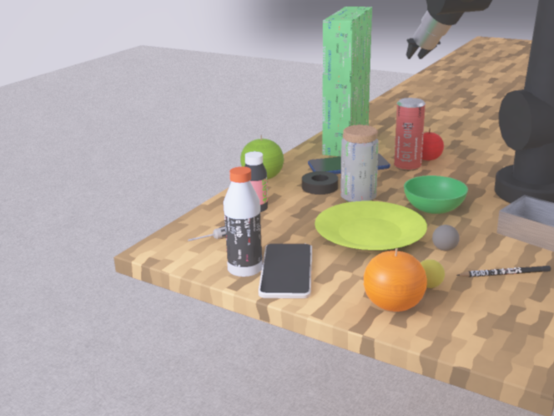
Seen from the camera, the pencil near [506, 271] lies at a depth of 39.7 inches.
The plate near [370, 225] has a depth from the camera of 45.6 inches.
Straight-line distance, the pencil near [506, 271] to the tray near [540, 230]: 4.5 inches.
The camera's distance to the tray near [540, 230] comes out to 42.4 inches.
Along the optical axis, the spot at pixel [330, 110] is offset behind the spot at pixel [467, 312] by 19.7 inches.
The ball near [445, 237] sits 41.7 inches from the camera.
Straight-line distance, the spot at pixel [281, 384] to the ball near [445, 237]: 52.0 inches.
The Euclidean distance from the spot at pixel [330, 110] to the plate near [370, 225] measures 13.9 inches.
